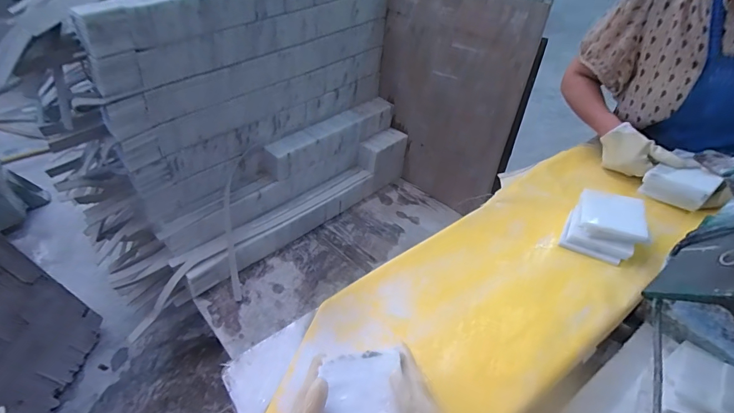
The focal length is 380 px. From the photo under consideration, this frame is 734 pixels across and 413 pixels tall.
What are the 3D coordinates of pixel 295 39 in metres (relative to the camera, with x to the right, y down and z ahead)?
(-0.249, -0.579, 1.330)

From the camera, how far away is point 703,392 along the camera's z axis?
0.524 meters

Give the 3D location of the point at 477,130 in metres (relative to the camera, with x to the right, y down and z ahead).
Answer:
(0.402, -0.275, 1.394)

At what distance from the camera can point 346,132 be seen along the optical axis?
1603 mm

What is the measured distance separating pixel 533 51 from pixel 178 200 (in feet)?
4.213

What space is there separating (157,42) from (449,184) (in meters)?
1.095

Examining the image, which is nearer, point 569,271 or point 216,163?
point 569,271

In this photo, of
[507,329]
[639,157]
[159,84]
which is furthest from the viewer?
[159,84]

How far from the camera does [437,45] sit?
1.429m

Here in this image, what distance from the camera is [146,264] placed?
52.70 inches

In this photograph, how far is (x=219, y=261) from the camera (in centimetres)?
134.8

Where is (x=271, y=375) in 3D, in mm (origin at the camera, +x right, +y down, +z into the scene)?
(-144, 253, 568)

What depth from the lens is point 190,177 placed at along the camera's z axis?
1.357 meters

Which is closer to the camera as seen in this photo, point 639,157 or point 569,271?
point 569,271

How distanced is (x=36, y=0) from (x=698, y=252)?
5.184ft

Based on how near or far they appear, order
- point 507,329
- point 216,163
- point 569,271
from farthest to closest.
point 216,163 → point 569,271 → point 507,329

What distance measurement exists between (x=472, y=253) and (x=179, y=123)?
1.027m

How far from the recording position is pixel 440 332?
0.603 meters

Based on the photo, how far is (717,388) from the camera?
52.5 centimetres

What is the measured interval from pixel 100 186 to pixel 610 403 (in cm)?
155.8

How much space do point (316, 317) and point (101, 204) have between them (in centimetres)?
115.8

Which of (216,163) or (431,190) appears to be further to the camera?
(431,190)

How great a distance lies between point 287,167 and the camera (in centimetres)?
146.6
